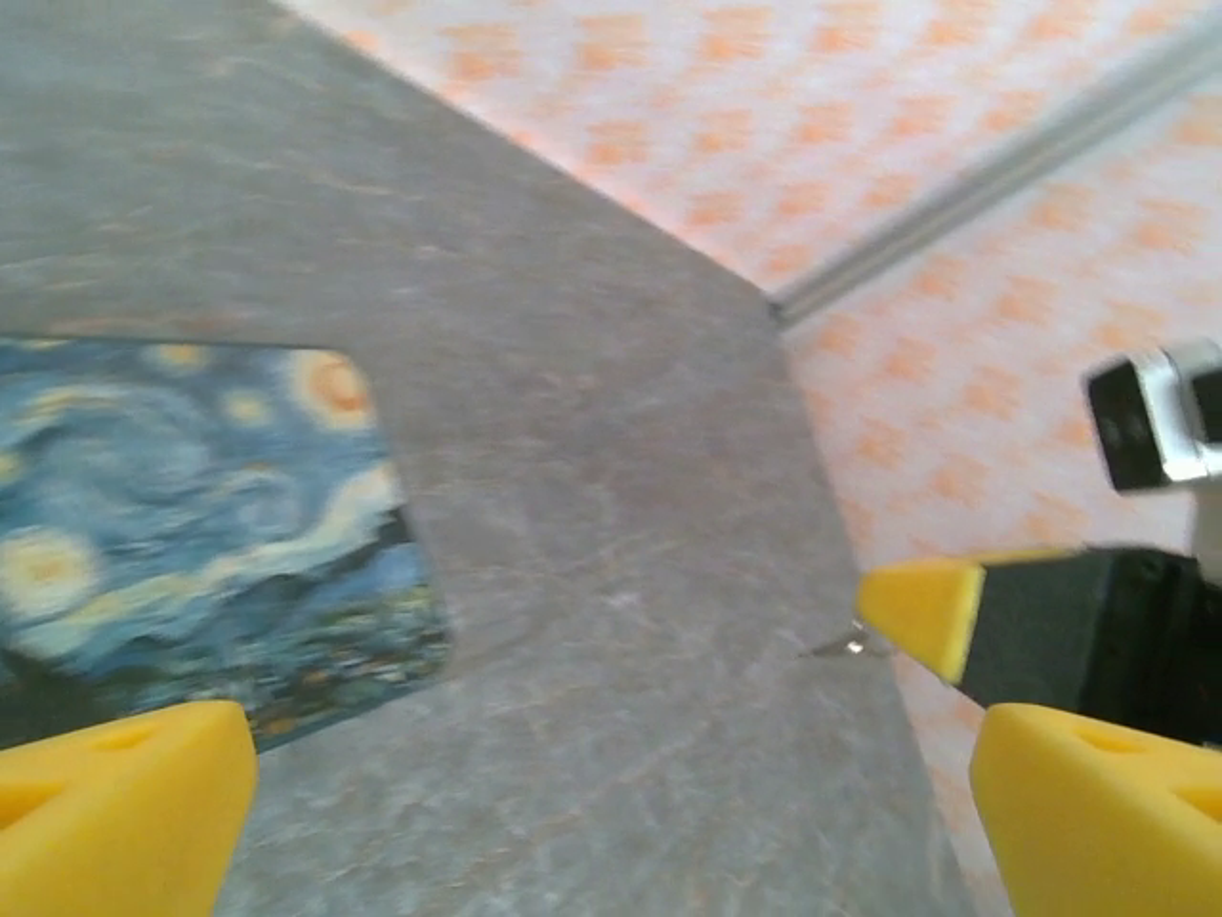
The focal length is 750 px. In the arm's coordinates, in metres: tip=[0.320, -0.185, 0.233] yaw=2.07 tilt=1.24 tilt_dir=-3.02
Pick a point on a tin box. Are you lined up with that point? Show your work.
Tin box: pixel (193, 518)
Going straight down, the gripper lands at: (64, 888)
Offset right in the image ≈ -0.020 m (measured in the arm's xy plane; from this camera angle, the point appears right of the landing spot)
Offset up in the image ≈ 0.086 m
Image right, in the arm's axes = (cos(yaw), sin(yaw)) = (cos(2.07), sin(2.07)) = (-0.479, 0.878)
Image up, in the arm's axes = (-sin(yaw), cos(yaw)) = (-0.878, -0.479)
Move = offset right × image right + offset up × image up = -0.020 × (-0.479, 0.878) + 0.086 × (-0.878, -0.479) = (-0.066, -0.059) m
Goal = tip + move = (0.320, -0.185) + (-0.066, -0.059) = (0.254, -0.244) m
Distance to move = √((-0.066)² + (-0.059)²) = 0.089 m
Lined up (within 0.02 m)? 0.089 ≥ 0.02, so no
